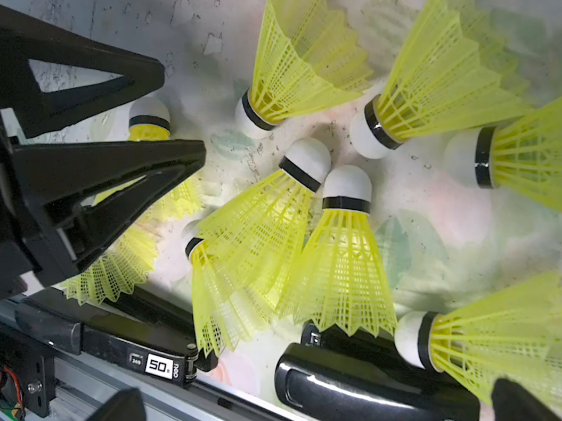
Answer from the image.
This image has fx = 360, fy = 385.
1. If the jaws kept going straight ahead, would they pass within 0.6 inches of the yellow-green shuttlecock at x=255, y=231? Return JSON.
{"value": false}
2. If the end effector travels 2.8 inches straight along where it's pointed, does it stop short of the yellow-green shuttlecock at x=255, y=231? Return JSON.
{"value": true}
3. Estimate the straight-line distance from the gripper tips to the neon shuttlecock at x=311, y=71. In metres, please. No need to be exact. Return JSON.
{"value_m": 0.14}
